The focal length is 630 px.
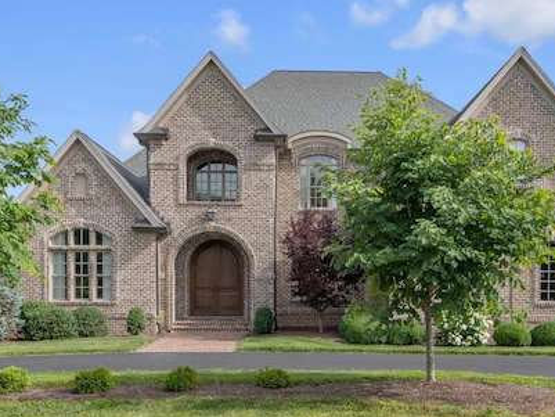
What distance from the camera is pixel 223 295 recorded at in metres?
23.1

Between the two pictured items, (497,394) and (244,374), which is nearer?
(497,394)

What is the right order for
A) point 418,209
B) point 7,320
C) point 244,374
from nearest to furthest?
point 418,209 < point 244,374 < point 7,320

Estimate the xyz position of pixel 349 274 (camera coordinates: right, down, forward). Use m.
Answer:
(2.32, 2.14, 20.32)

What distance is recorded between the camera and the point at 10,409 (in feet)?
33.0

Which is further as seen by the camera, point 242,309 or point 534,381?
point 242,309

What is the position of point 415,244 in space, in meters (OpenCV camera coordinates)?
(2.06, 0.54, 9.33)

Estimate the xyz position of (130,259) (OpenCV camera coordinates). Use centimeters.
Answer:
(-484, 170, 2122)

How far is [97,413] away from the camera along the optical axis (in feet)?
31.7

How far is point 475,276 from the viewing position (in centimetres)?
974

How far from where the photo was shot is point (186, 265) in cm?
2277

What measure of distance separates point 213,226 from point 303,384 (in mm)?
11207

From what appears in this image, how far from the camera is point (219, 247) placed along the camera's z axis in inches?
913

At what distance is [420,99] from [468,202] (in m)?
2.21

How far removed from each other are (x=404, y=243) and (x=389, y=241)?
16.1 inches

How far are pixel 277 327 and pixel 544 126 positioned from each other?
11506 millimetres

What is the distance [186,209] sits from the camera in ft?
73.0

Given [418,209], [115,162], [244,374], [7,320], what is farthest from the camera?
[115,162]

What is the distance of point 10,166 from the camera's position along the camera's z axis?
10.7 m

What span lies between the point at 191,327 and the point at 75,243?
4843 millimetres

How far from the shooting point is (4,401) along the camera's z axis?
1072cm

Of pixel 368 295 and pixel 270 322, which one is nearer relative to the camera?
pixel 368 295

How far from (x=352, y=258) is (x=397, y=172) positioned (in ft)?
5.93
